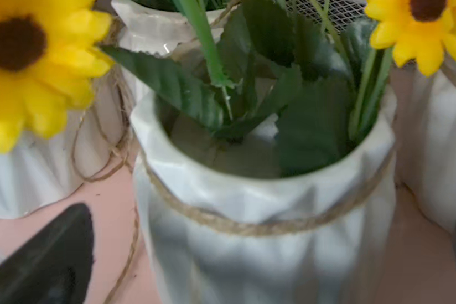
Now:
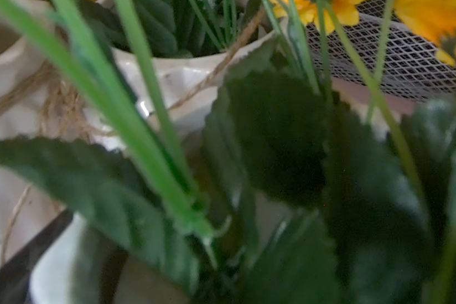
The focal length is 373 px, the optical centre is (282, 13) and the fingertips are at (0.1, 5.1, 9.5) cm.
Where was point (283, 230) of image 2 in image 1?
[272, 88]
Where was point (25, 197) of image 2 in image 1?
[82, 121]
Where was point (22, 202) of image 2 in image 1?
[80, 124]
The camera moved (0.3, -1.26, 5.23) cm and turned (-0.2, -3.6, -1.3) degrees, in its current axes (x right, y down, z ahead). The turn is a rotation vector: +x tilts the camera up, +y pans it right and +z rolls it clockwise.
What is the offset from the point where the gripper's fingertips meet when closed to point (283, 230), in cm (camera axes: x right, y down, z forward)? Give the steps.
Match in image 1: (272, 88)
Lens distortion: small
Without the rotation = (272, 88) rotated by (0.2, 3.6, 1.3) degrees = (294, 87)
Disparity in y = 87 − 230 = -143 px
Pixels from centre = 87 − 13 = 74 px
Depth = (focal length × move down − pixels from centre × move ahead) / disparity = (373 × (-1.26) − 74 × 5.23) / (-143) = (-469.98 − 387.02) / (-143) = -857 / (-143) = 6.0 cm
Right of the camera ≈ 0.0 cm
Down from the camera ≈ 3.2 cm
Offset = (right, down, depth) − fingertips = (0.0, 3.2, 6.0) − (0.1, 5.1, 9.5) = (-0.1, -1.9, -3.5) cm
Is that point where the fingertips would close? no
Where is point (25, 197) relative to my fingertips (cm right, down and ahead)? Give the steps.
Match in image 1: (82, 121)
Lens distortion: small
Without the rotation = (82, 121) rotated by (0.2, 3.6, 1.3) degrees = (109, 112)
Disparity in y = 112 − 197 = -85 px
Pixels from centre = 112 − 13 = 99 px
Depth = (focal length × move down − pixels from centre × move ahead) / disparity = (373 × (-1.26) − 99 × 5.23) / (-85) = (-469.98 − 517.77) / (-85) = -987.75 / (-85) = 11.6 cm
Right of the camera ≈ -8.0 cm
Down from the camera ≈ 5.3 cm
Offset = (right, down, depth) − fingertips = (-8.0, 5.3, 11.6) − (0.1, 5.1, 9.5) = (-8.1, 0.2, 2.1) cm
Is that point where the fingertips would close? no
